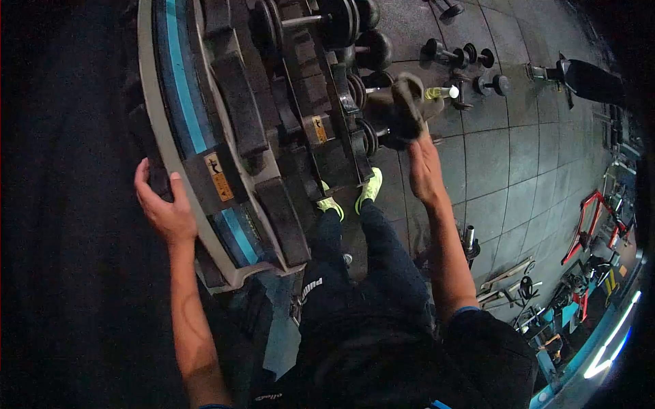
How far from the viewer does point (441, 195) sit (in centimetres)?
32.0

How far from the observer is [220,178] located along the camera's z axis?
0.319 meters

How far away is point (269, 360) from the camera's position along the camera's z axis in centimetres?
63.5

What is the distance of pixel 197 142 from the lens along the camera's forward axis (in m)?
0.298

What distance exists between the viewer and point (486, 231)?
145.9cm

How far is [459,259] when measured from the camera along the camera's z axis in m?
0.311

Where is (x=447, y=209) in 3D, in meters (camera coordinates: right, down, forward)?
(0.208, 0.001, 0.325)

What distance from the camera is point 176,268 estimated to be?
255 mm

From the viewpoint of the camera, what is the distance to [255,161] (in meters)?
0.307

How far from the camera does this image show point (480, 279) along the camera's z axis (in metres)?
1.722

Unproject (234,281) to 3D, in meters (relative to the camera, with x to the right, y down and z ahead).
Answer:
(-0.179, 0.140, 0.361)

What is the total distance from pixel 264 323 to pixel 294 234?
2.158ft

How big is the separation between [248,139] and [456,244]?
1.235ft

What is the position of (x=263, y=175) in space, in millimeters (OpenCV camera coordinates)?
(-102, -53, 325)
